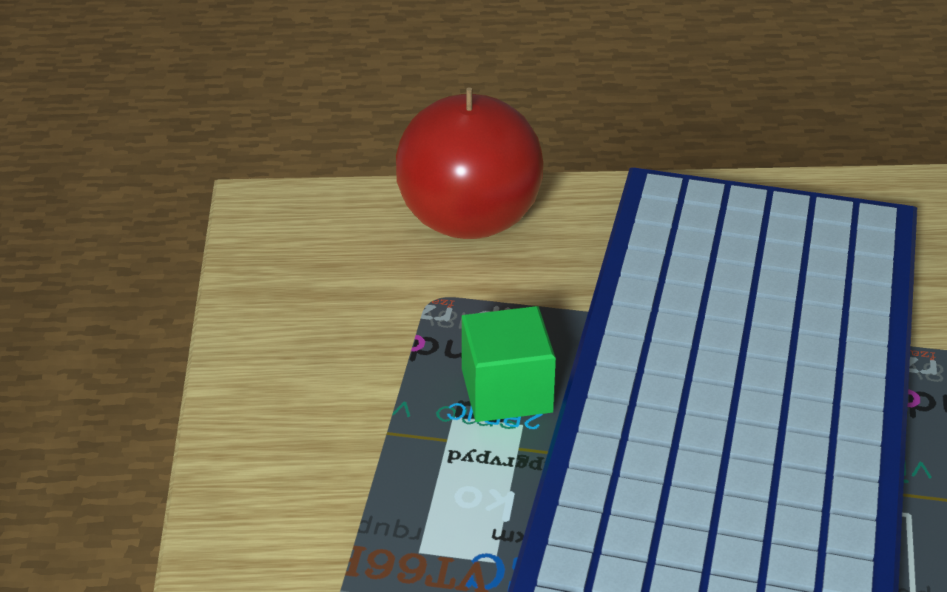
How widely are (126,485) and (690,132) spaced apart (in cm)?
96.2

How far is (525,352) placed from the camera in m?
0.616

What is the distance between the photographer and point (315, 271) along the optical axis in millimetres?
704

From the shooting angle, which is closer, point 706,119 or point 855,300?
point 855,300

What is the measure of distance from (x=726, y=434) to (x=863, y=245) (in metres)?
0.133

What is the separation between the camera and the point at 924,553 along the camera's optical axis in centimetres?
57.9

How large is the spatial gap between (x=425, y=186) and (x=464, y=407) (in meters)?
0.106

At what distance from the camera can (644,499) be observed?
576mm

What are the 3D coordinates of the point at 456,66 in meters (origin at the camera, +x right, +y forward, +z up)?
(-0.026, 2.397, 0.343)

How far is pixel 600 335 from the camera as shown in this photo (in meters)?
0.649

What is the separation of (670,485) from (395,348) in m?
0.139

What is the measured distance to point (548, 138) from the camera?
225.2 centimetres

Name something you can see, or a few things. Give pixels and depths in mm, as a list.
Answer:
- cube (507, 363): 612 mm

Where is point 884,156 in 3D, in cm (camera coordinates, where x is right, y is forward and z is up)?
(56.7, 221.7, 19.2)

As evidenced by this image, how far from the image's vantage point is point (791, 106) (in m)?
2.312

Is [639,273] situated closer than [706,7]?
Yes

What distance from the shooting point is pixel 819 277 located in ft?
2.219

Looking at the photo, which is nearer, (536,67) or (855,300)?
(855,300)
